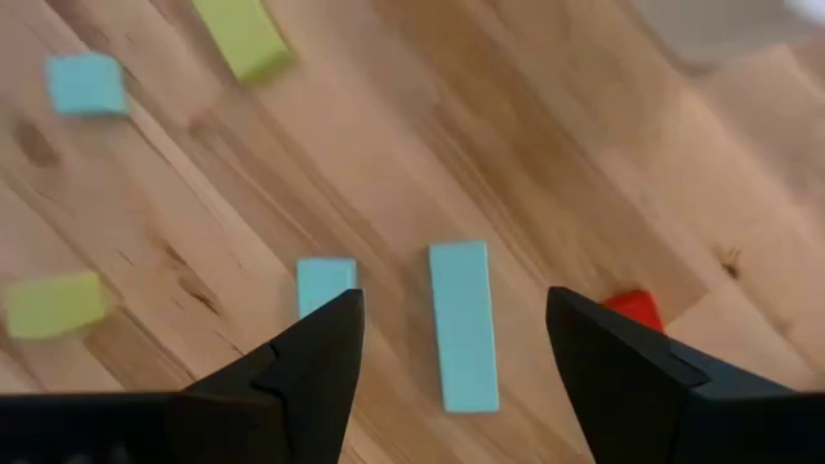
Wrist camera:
The planar move that aligns the end effector with the teal bar located at 463,326 is 1 centimetre right and 7 centimetres down.
The forward distance from the fingertips along the gripper's axis to the teal bar located at 463,326 is 9 centimetres.
Measured against the claw, the small teal cube located at 325,284 lies left.
